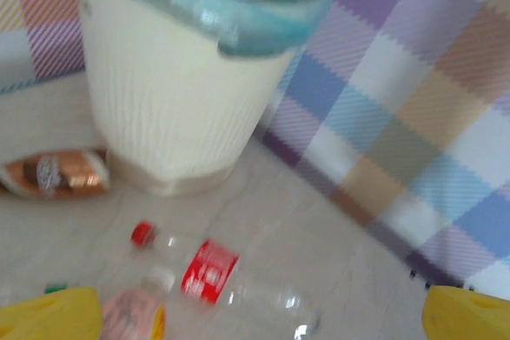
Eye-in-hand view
Prompt: If the wrist camera were aimed at the brown bottle at (62,174), which way should it pan to aim at the Wahaha bottle at (210,270), left or right?
Response: right

Prompt: If the picture were reflected across its vertical centre line, is the brown bottle at (62,174) then to the right or left of the Wahaha bottle at (210,270)?
Response: right

Prompt: Would you agree or disagree with calling it a mistake to say the pink bottle at (134,330) is left of the gripper from the camera's view?
Response: disagree

